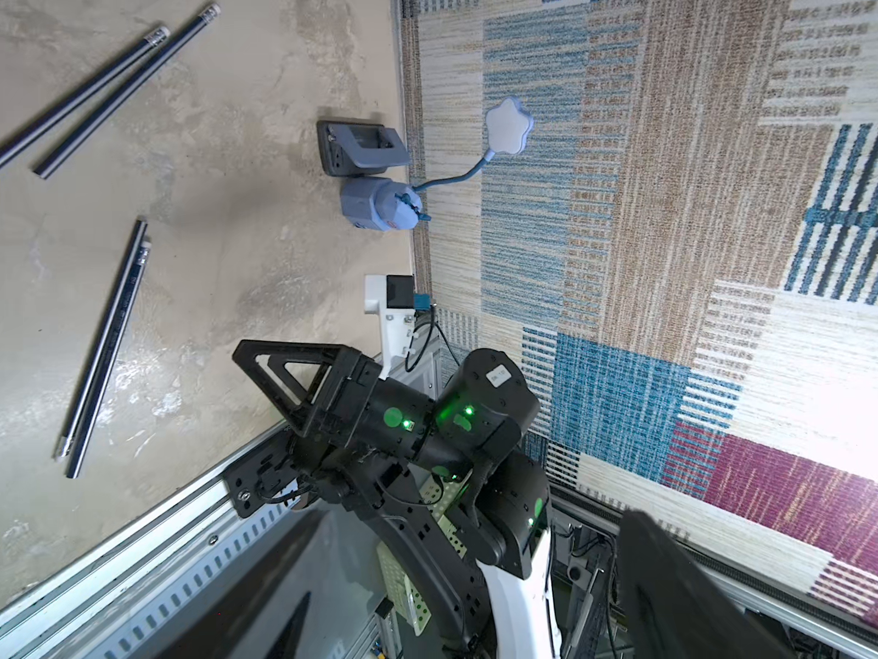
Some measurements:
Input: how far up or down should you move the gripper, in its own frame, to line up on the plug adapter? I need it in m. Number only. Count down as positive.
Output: -0.008
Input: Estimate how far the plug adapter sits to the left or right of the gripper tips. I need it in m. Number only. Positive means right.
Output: -0.128
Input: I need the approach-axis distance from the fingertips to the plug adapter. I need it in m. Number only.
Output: 0.389
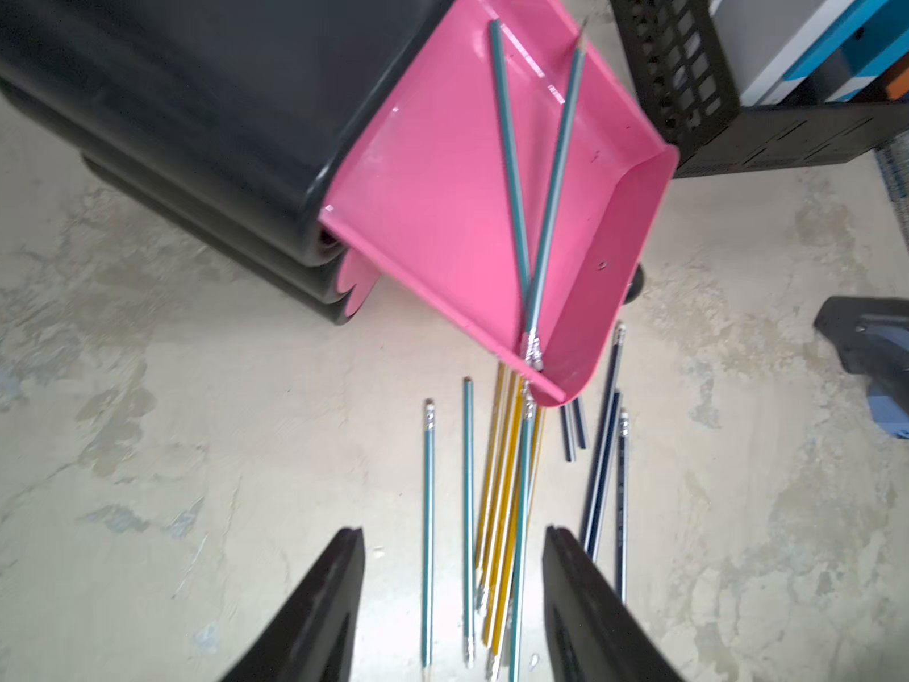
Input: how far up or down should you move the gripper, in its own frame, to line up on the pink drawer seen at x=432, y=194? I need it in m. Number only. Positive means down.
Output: -0.059
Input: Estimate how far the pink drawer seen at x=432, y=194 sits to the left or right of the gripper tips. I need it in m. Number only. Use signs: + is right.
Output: -0.014
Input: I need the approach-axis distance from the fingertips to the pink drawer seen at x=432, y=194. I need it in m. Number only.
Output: 0.139
